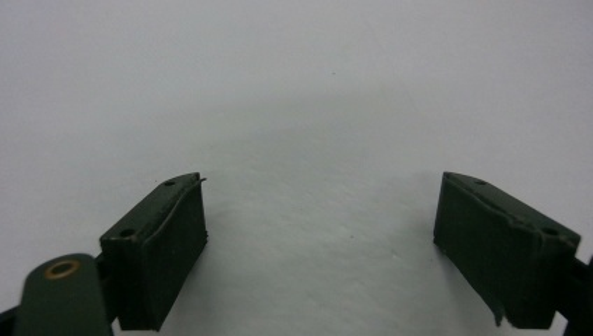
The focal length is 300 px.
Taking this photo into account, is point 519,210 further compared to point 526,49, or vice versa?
point 526,49

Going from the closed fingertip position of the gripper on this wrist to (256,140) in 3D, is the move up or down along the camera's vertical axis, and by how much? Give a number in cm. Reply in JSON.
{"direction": "up", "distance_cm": 1.8}

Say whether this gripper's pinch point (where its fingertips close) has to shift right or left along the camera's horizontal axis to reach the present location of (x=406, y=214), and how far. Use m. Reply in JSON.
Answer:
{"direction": "right", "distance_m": 0.029}

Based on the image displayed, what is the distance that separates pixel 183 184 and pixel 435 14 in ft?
0.525

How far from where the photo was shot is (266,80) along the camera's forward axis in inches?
5.40

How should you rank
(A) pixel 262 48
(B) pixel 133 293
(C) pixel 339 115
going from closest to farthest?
(B) pixel 133 293 → (C) pixel 339 115 → (A) pixel 262 48

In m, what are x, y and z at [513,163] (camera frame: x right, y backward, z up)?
(0.085, -0.117, 0.002)

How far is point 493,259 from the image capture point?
68 mm

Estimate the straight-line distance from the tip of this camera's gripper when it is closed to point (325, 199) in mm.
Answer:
6

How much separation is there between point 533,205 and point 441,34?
0.095 m

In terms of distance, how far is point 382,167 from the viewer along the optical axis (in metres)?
0.115

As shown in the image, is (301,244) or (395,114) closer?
(301,244)

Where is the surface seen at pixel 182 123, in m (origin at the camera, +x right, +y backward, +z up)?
(-0.047, -0.125, 0.018)

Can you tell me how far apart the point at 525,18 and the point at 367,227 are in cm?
15.4

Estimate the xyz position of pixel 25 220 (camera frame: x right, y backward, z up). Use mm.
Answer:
(-94, -104, -18)

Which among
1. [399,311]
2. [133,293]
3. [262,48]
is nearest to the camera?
[133,293]

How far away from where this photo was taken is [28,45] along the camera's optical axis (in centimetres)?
14.9

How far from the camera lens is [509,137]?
12.3 centimetres

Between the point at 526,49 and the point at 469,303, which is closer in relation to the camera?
the point at 469,303

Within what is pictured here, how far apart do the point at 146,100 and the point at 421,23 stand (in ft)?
0.467

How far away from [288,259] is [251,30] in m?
0.117

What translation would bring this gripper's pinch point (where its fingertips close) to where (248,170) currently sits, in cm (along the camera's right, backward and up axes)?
(-2.8, -0.1, 0.7)

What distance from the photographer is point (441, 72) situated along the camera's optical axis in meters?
0.141

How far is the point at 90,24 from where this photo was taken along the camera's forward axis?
15.7 centimetres

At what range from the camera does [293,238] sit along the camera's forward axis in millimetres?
102

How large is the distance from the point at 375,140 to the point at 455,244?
0.053 metres

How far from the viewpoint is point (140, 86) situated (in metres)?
0.135
